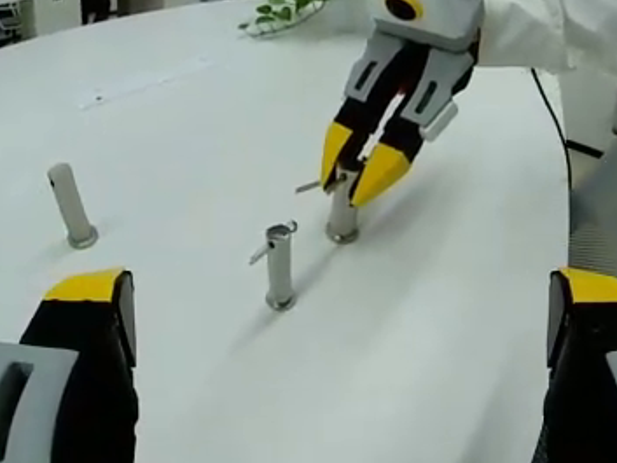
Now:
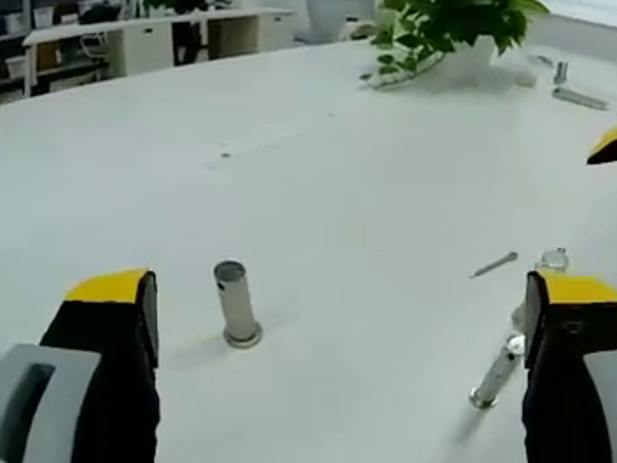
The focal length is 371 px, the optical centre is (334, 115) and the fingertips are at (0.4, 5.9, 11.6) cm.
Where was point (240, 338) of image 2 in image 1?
[78, 239]
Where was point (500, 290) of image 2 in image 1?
[318, 205]
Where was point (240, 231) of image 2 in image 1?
[97, 159]
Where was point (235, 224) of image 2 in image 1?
[96, 156]
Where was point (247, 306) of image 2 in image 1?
[79, 206]
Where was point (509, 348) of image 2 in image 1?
[270, 238]
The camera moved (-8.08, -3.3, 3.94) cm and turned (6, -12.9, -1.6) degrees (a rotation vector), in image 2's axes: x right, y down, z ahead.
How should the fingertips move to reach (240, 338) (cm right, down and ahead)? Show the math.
Same point in image 1: (78, 239)
Lens distortion: too large to triangulate
Depth ≈ 20.7 cm
Right of the camera ≈ -6.2 cm
Down from the camera ≈ 14.7 cm
Offset = (right, down, depth) − fingertips = (-6.2, 14.7, 20.7) − (0.4, 5.9, 11.6) = (-6.6, 8.8, 9.1) cm
If I closed now, would that point be between the fingertips? no
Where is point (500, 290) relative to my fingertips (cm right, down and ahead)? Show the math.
Same point in image 1: (318, 205)
Lens distortion: too large to triangulate
Depth ≈ 25.5 cm
Right of the camera ≈ 13.5 cm
Down from the camera ≈ 14.2 cm
Offset = (right, down, depth) − fingertips = (13.5, 14.2, 25.5) − (0.4, 5.9, 11.6) = (13.1, 8.3, 13.9) cm
If I closed now, would that point be between the fingertips? no
